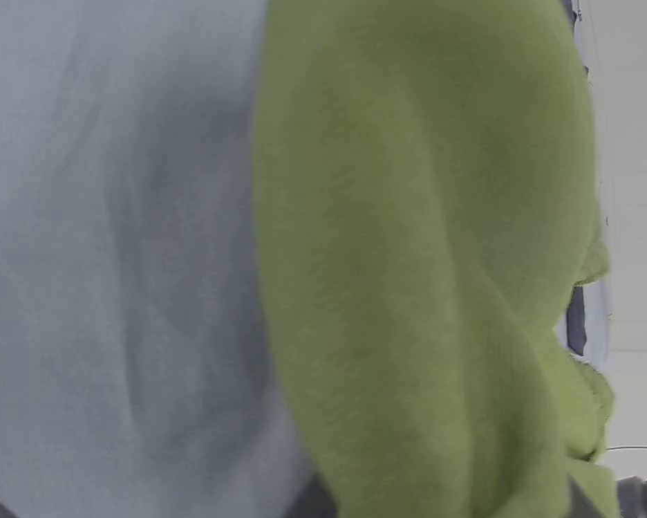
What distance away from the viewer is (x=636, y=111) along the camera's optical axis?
0.604 meters

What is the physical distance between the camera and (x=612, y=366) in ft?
2.285

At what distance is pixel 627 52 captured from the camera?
593 millimetres

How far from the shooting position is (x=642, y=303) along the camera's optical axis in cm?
63.6

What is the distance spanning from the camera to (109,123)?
0.067 metres

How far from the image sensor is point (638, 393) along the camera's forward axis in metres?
0.648

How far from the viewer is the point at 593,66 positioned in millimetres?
668

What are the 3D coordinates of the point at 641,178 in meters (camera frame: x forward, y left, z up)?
(0.617, -0.748, 0.161)

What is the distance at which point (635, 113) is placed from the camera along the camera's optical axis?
0.605m

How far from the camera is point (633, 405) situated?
0.656 metres
